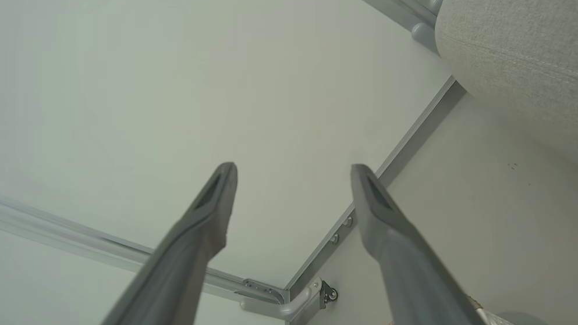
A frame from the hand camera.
**Question:** i need the depth for pixel 94,222
A) 49.8 cm B) 85.7 cm
**Answer:** B

**Question:** What depth would a depth sensor at the camera report for pixel 1,262?
A) 17.9 cm B) 34.2 cm C) 65.1 cm
**Answer:** C

**Question:** What's the range from the camera to pixel 577,37?
A) 35.4 cm B) 18.9 cm
**Answer:** B

